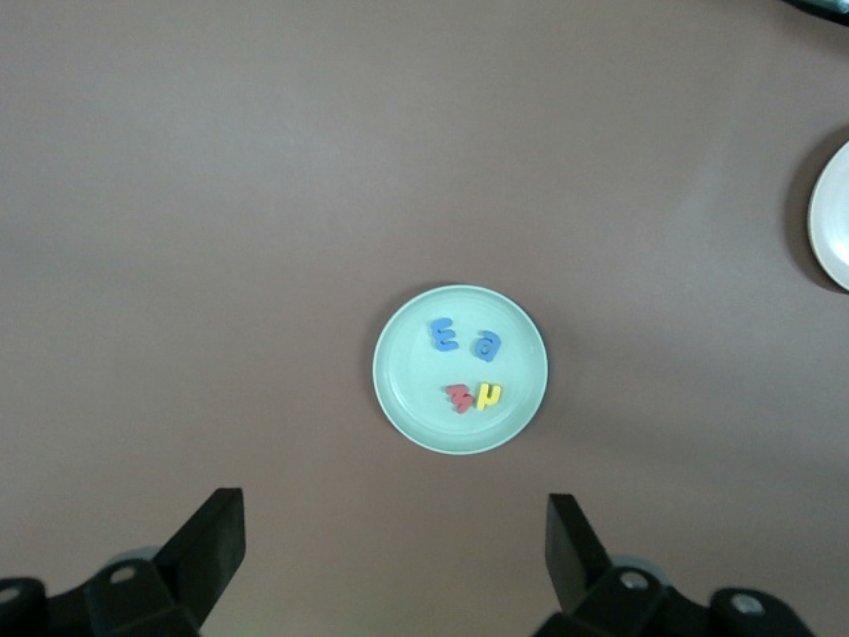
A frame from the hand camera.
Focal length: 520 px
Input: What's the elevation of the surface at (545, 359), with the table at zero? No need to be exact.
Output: about 30 millimetres
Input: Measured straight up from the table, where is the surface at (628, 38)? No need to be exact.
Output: about 0 millimetres
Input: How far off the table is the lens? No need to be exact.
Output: about 598 millimetres
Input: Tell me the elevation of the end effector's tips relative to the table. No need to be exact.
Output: about 447 millimetres
